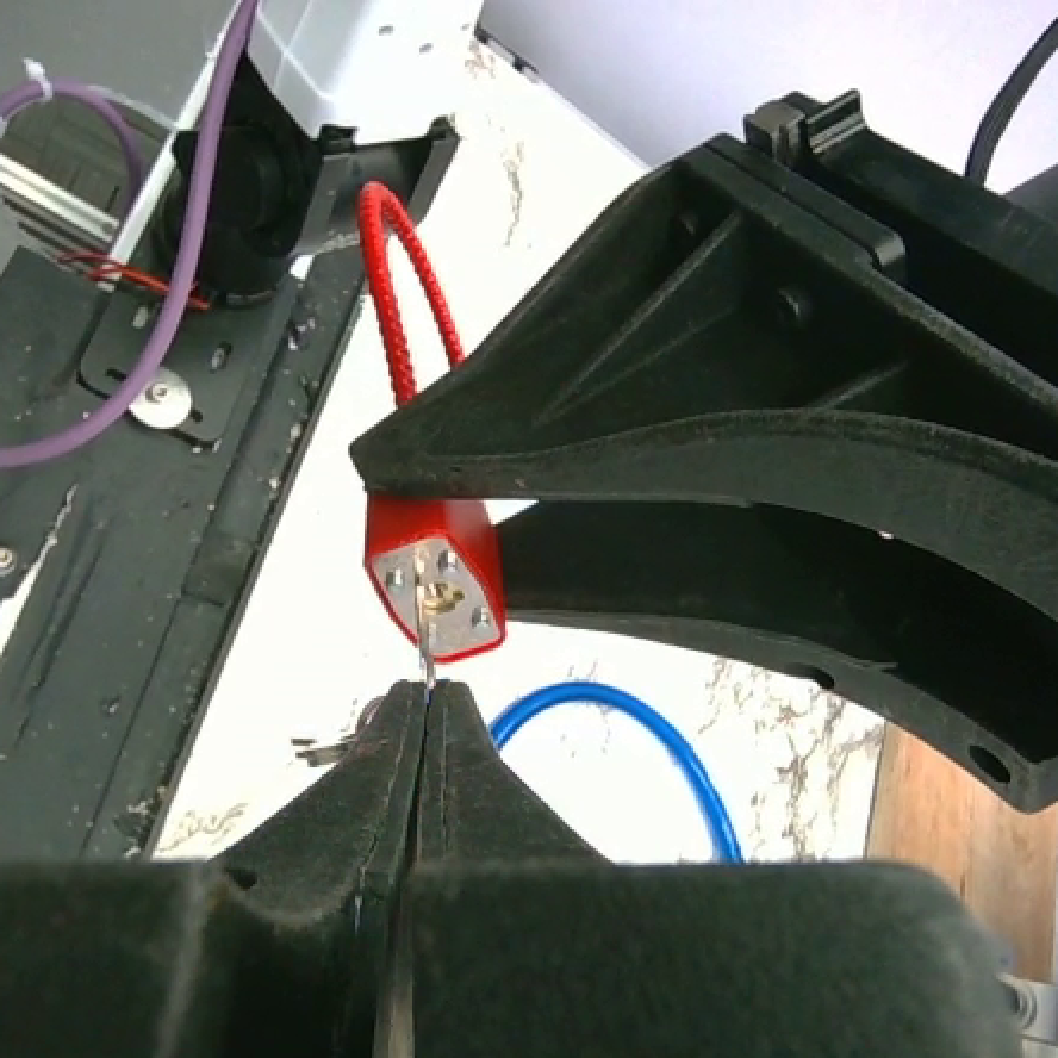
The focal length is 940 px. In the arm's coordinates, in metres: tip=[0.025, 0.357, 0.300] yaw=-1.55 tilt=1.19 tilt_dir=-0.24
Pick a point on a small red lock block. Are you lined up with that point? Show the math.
Small red lock block: pixel (434, 546)
Spot straight below the gripper: (74, 770)
Gap right in the picture ≈ 0.005 m
Gap up in the picture ≈ 0.028 m
Picture right, in the arm's axes = (cos(yaw), sin(yaw)) = (cos(-1.55), sin(-1.55)) = (0.021, -1.000)
Picture up, in the arm's axes = (-sin(yaw), cos(yaw)) = (1.000, 0.021)
Move = gap right × picture right + gap up × picture up = 0.005 × (0.021, -1.000) + 0.028 × (1.000, 0.021) = (0.028, -0.004) m
Goal = tip + move = (0.025, 0.357) + (0.028, -0.004) = (0.053, 0.353) m
Distance to move = √(0.028² + (-0.004)²) = 0.028 m
Lined up (within 0.02 m)? 0.028 ≥ 0.02, so no
